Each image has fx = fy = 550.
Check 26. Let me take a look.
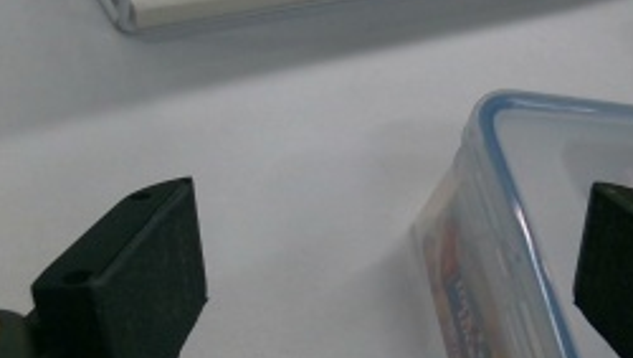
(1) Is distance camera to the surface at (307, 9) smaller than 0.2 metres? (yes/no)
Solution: No
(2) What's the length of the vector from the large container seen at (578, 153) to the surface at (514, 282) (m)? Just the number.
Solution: 0.054
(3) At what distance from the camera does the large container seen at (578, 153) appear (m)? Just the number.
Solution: 0.173
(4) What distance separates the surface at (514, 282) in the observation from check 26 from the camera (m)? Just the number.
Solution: 0.147
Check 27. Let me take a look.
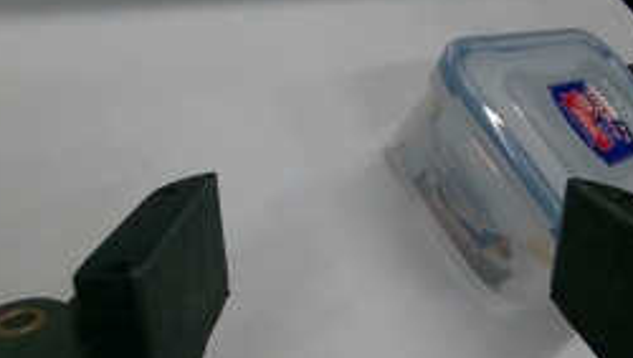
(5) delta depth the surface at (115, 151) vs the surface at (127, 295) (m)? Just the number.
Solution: 0.094
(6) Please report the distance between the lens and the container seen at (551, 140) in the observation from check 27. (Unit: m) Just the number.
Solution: 0.179
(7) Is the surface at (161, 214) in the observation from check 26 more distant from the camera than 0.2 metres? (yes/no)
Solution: No
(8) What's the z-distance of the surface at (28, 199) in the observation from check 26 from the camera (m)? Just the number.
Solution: 0.191
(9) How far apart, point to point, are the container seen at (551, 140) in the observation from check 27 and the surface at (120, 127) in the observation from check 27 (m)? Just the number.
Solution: 0.137
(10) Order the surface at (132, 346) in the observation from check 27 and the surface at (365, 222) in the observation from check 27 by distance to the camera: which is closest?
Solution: surface at (132, 346) in the observation from check 27
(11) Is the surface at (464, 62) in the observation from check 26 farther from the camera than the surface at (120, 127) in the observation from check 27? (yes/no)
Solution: Yes
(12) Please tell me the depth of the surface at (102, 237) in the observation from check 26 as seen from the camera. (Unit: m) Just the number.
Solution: 0.082
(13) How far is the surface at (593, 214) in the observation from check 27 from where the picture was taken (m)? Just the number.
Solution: 0.095
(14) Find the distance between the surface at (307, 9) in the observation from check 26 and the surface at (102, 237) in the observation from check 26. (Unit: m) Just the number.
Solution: 0.233
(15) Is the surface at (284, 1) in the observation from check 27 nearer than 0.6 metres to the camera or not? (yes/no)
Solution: Yes
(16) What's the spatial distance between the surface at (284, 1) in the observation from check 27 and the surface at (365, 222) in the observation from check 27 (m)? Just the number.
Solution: 0.112
